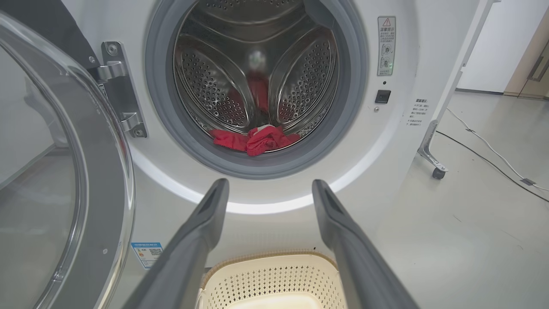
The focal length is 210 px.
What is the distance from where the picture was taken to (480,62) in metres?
2.35

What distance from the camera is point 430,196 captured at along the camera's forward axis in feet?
2.68

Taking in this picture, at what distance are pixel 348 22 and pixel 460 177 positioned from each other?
3.484ft

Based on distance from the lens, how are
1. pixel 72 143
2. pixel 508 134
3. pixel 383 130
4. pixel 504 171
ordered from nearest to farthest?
pixel 72 143
pixel 383 130
pixel 504 171
pixel 508 134

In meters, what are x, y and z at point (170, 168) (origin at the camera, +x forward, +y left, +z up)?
(0.362, 0.179, -0.030)

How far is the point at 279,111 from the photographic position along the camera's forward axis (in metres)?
0.64

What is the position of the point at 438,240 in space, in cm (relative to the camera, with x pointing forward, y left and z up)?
(63.9, -51.0, -27.6)

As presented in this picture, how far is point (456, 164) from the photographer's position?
1.04 metres

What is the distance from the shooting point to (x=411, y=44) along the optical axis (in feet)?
0.91

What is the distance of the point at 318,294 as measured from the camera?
439 millimetres

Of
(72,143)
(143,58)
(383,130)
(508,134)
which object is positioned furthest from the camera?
(508,134)

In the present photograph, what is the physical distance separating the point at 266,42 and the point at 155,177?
43.4 cm

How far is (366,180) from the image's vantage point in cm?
38.6

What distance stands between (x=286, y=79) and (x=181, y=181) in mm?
397

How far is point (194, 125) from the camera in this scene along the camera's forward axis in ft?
1.19

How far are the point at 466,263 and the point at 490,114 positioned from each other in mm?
1991

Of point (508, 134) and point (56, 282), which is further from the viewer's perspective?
point (508, 134)

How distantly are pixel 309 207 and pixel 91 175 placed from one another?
1.104ft

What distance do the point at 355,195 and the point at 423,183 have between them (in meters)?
0.69

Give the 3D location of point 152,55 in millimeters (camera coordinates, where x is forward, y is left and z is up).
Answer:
(268, 158, 125)

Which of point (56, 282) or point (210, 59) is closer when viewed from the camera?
point (56, 282)

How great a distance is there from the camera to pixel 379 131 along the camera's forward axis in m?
0.35

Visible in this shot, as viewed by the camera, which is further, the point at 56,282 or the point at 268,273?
the point at 268,273
